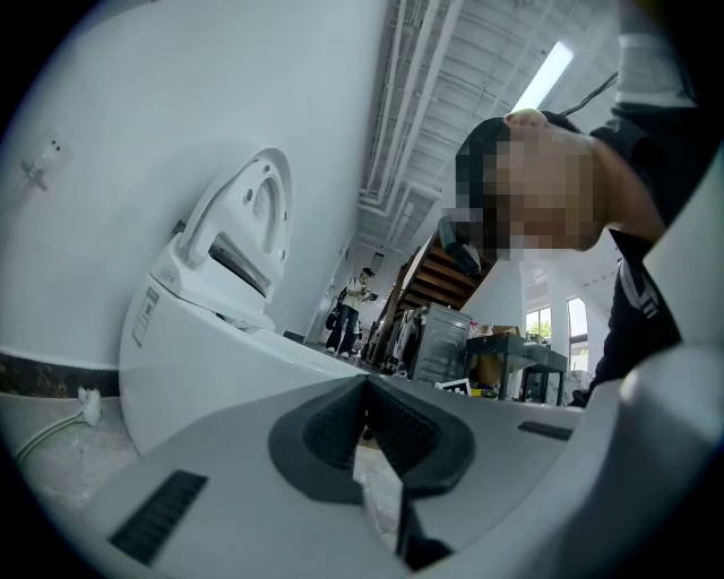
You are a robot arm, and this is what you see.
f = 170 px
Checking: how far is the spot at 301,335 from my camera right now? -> 79.9 in
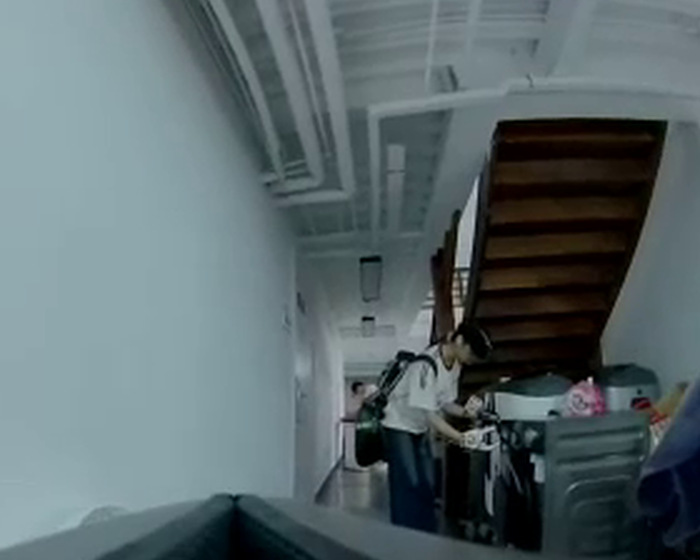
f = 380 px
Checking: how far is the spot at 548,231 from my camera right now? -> 106.8 in
